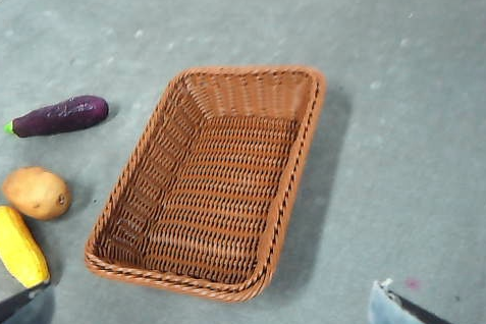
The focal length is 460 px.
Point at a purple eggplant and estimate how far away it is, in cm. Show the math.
Position in the image: (79, 112)
Edges: (54, 105), (59, 133)
Size in pixels = sqrt((59 - 54)**2 + (133 - 105)**2) = 28 px
True size ~ 3.9 cm
Distance = focal length * true size / size in pixels = 460 * 3.9 / 28 = 64.1 cm
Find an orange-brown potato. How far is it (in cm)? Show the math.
Position in the image: (35, 191)
Edges: (7, 177), (67, 207)
Size in pixels = sqrt((67 - 7)**2 + (207 - 177)**2) = 67 px
True size ~ 8.1 cm
Distance = focal length * true size / size in pixels = 460 * 8.1 / 67 = 55.6 cm
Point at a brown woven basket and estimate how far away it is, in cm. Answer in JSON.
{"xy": [193, 219], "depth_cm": 49.8}
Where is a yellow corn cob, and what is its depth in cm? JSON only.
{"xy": [7, 232], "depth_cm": 52.5}
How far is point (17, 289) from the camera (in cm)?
52.0
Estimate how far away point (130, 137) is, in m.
0.615
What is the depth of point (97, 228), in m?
0.454
